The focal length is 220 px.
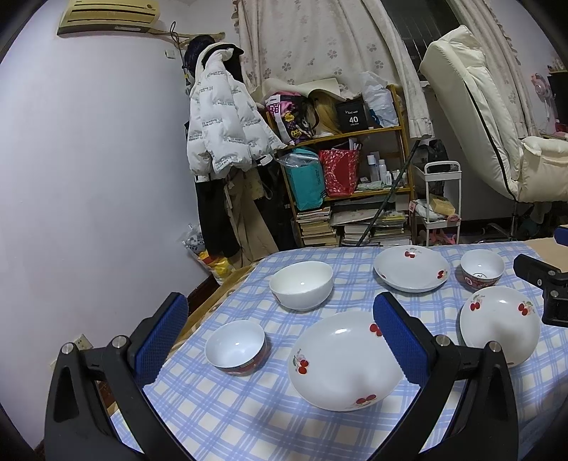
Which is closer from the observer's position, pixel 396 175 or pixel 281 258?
pixel 281 258

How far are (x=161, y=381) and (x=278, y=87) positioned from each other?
1423 mm

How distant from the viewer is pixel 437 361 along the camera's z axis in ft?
0.167

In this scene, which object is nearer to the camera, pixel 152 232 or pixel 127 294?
pixel 127 294

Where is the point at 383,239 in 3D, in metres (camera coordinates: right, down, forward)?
(0.588, 0.049, 1.168)

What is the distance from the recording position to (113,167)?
0.874 m

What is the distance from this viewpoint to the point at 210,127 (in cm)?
83.0

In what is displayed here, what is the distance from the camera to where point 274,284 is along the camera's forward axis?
0.464m

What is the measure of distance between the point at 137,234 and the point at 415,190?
1509 mm

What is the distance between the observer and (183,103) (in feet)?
4.065

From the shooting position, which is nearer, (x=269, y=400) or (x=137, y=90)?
(x=269, y=400)

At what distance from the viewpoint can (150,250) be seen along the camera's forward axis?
1.058 m

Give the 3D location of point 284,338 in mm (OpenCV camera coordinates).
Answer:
(7, 201, 375)

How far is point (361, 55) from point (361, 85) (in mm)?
306

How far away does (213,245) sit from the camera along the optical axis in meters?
1.179

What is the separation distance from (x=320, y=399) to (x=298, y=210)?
3.442 ft

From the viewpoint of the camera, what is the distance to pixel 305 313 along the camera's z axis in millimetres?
425

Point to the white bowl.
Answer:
[302, 289]

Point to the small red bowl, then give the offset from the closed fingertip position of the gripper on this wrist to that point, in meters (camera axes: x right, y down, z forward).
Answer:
[236,348], offset (-0.085, 0.190, 0.241)
